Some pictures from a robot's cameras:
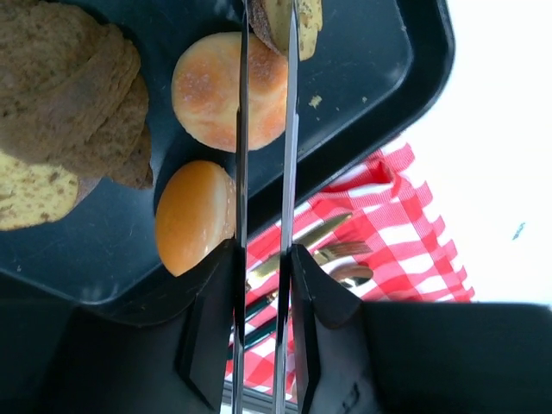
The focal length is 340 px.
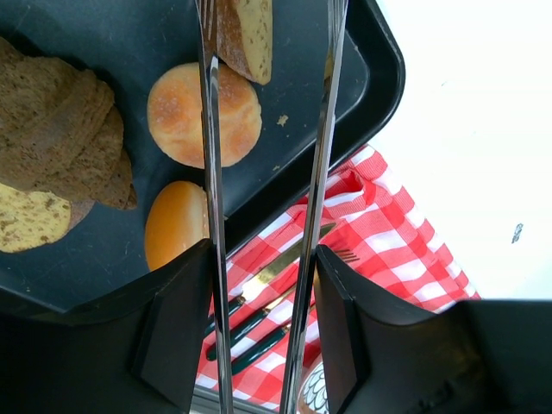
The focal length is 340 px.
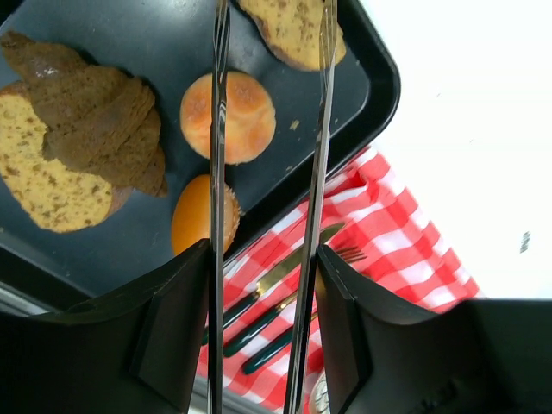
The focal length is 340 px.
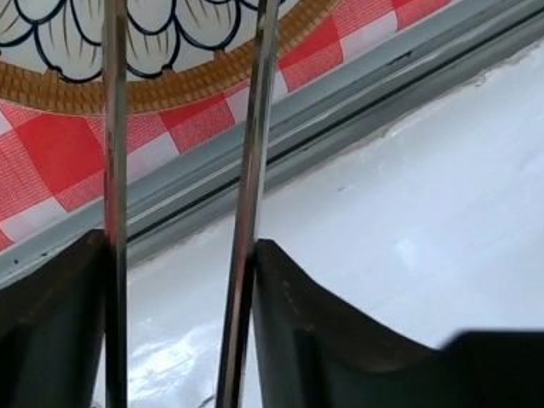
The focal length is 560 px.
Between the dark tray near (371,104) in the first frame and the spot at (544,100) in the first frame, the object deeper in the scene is the spot at (544,100) in the first frame.
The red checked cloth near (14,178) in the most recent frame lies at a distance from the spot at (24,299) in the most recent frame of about 6.0 inches.
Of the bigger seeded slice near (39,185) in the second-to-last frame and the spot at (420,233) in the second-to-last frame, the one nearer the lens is the bigger seeded slice near (39,185) in the second-to-last frame.
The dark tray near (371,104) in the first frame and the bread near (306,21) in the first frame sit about 4.0 inches from each other.
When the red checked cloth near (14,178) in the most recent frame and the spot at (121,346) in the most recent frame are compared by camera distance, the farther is the red checked cloth near (14,178) in the most recent frame.
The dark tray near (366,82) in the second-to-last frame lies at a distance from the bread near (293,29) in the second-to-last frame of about 3.7 inches.
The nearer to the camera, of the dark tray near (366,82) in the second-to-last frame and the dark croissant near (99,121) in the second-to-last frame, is the dark croissant.
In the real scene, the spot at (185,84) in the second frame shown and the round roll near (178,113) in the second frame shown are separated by 0.6 inches, point to point.
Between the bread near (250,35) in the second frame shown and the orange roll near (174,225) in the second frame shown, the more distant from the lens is the orange roll.
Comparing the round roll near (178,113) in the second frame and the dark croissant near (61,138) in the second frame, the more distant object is the round roll.
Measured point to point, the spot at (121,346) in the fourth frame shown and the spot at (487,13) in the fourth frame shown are 9.9 inches apart.
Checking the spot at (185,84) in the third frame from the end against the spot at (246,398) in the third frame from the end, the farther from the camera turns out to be the spot at (246,398) in the third frame from the end.
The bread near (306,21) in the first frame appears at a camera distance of 5.7 inches.
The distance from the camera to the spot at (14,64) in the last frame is 7.1 inches.
